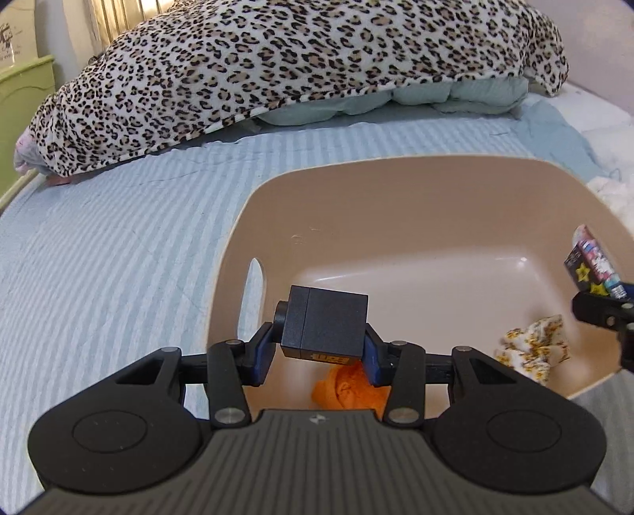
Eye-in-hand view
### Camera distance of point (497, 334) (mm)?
about 221mm

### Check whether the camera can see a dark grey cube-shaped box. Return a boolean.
true

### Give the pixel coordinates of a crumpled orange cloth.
(348, 390)

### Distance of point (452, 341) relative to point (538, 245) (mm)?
about 147mm

